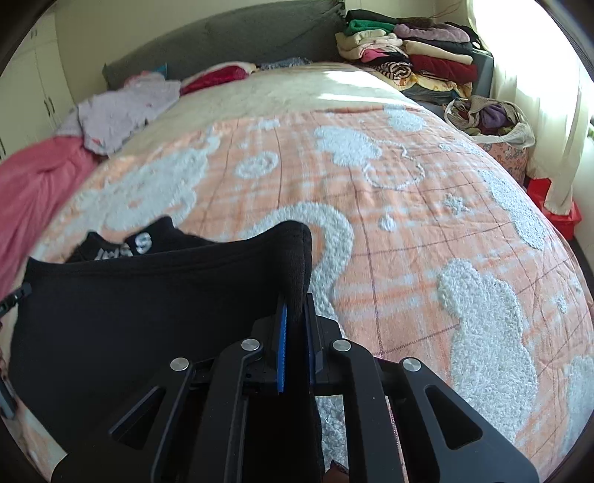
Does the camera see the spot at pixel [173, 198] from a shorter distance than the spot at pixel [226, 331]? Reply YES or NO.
NO
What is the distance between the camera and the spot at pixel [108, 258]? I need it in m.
0.189 m
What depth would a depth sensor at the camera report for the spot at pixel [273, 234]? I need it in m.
0.142 m
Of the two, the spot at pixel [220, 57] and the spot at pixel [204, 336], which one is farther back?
the spot at pixel [220, 57]
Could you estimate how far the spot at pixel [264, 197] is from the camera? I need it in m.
0.238 m
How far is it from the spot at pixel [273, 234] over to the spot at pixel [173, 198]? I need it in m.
0.201 m
